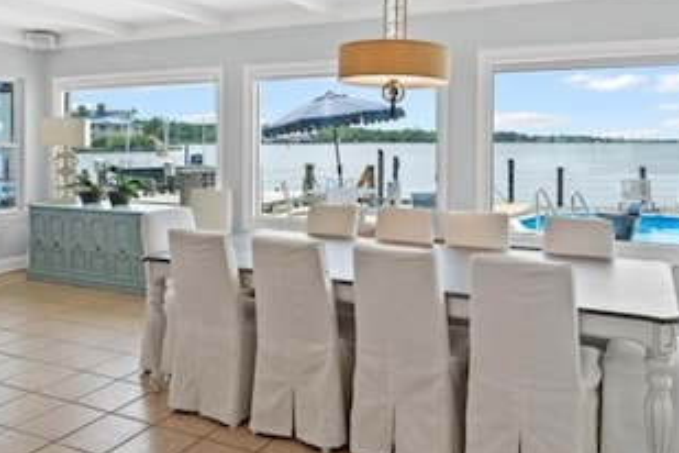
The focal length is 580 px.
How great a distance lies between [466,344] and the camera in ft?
9.25

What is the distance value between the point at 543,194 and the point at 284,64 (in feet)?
8.66

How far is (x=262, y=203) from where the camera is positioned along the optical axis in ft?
19.3

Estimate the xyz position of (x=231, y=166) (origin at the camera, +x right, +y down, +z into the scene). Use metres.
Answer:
(-1.04, -0.65, 5.90)

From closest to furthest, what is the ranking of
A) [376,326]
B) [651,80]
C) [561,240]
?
[376,326] < [561,240] < [651,80]

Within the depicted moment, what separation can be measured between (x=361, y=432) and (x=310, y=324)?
1.74ft

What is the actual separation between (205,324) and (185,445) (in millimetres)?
563

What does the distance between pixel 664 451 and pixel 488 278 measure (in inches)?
38.1

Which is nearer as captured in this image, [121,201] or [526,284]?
[526,284]

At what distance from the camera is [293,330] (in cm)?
295

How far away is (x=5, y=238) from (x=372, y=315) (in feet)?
18.7

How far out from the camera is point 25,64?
6.76 m

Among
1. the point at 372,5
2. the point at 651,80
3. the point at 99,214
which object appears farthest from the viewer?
the point at 99,214

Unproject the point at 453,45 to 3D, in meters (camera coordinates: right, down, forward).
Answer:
(0.96, -1.52, 4.58)

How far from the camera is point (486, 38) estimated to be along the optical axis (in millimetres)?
4429

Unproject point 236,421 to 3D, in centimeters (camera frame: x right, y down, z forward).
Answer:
(-50, 96, 322)

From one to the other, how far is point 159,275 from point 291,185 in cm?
239

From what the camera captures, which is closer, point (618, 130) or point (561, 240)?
point (561, 240)

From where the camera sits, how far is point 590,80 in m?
4.26

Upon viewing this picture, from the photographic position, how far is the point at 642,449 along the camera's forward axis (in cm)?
262

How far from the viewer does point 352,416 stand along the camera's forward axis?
285cm

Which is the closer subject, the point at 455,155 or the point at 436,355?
the point at 436,355

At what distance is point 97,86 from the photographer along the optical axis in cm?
662
